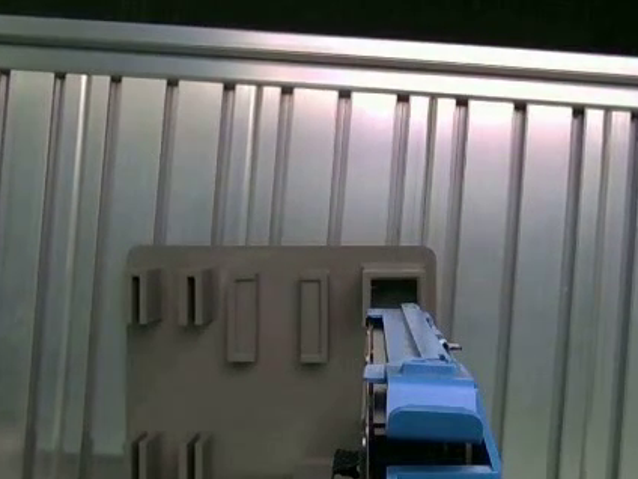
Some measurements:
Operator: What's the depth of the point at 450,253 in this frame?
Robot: 39.6cm
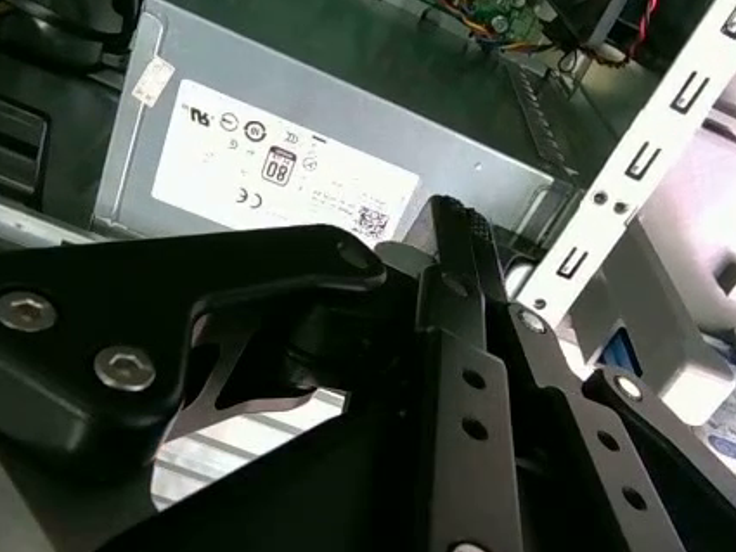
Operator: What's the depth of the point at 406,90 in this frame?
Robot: 22.2cm
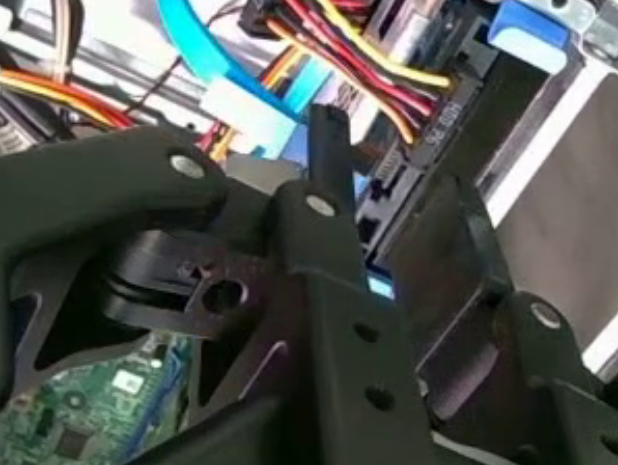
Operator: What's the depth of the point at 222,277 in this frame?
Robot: 11.1cm
